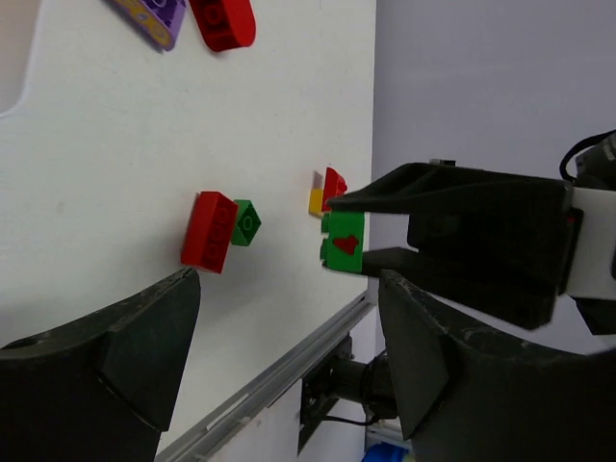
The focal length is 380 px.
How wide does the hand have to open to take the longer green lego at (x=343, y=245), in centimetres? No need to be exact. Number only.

2

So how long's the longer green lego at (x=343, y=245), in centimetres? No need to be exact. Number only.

3

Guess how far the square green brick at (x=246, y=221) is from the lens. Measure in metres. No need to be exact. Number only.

0.36

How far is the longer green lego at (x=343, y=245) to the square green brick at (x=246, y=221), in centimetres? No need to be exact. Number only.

17

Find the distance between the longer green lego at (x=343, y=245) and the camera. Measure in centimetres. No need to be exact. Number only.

21

